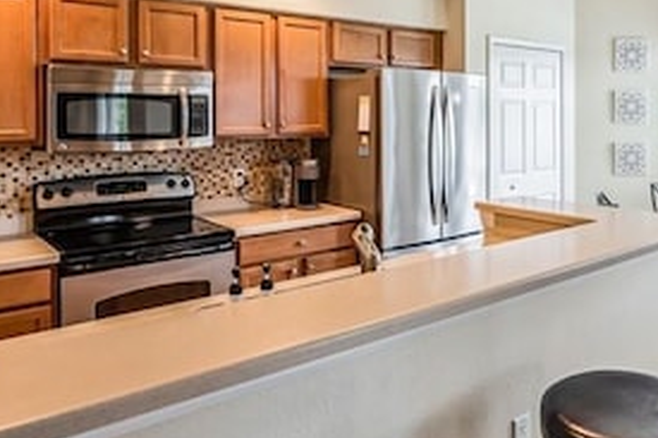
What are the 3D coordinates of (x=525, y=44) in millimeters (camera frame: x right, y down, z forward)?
(1482, -1317, 4439)

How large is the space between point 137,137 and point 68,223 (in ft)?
1.72

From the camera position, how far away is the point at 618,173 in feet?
16.4

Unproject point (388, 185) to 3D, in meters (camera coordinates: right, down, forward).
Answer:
(0.37, -0.21, 3.74)

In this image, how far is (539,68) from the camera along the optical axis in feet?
15.1

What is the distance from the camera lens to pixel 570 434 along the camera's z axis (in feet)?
4.58

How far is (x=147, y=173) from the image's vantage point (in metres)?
3.72

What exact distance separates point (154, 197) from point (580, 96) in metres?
3.36

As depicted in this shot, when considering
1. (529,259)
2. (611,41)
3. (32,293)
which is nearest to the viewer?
(529,259)

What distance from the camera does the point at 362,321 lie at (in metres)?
1.29

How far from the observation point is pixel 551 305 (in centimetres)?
180

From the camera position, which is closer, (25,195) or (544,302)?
(544,302)

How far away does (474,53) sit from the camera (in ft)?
13.9

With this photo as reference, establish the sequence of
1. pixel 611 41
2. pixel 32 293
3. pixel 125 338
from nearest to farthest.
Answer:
pixel 125 338, pixel 32 293, pixel 611 41

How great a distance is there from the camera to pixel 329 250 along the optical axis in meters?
3.85

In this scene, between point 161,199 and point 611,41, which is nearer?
point 161,199

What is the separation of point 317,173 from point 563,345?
2471mm

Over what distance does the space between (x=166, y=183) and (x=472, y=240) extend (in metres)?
1.89

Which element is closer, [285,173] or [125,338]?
[125,338]

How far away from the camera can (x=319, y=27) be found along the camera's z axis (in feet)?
12.9

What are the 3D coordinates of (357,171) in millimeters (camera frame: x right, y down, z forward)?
(200, -305, 3885)

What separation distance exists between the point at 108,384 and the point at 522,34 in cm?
412

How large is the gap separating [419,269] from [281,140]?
8.81 feet
